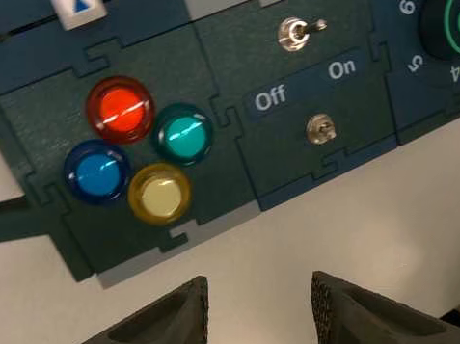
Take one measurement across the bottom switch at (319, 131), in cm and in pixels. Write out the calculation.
True size ≈ 1.8 cm
Opposite edges: (316, 114), (323, 144)
Size in pixels = √((323 − 316)² + (144 − 114)²) = 31 px
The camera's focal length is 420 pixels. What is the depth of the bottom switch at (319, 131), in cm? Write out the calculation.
Depth = focal length × true size ÷ size in pixels = 420 × 1.8 ÷ 31 = 24.4 cm
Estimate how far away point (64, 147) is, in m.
0.204
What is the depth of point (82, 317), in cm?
31.8
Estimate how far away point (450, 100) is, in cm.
26.9
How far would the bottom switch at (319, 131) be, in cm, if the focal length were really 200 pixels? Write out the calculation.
Depth = focal length × true size ÷ size in pixels = 200 × 1.8 ÷ 31 = 11.6 cm
